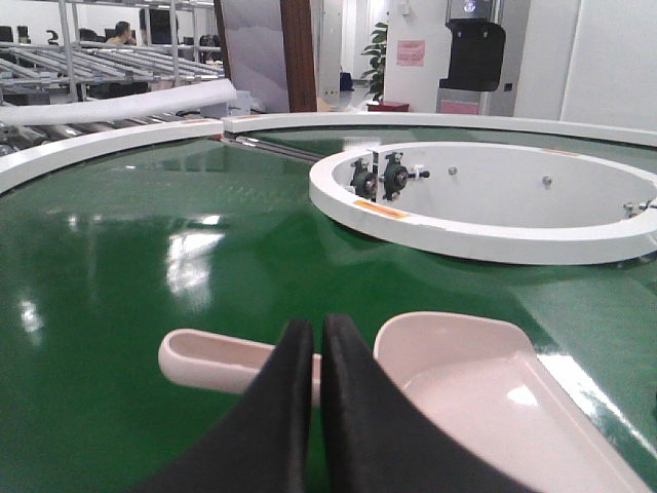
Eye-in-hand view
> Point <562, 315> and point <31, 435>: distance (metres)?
0.458
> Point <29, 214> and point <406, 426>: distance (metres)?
0.780
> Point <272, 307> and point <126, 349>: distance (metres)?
0.139
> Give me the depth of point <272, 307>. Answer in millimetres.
499
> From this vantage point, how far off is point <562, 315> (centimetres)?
49.5
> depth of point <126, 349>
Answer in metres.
0.423
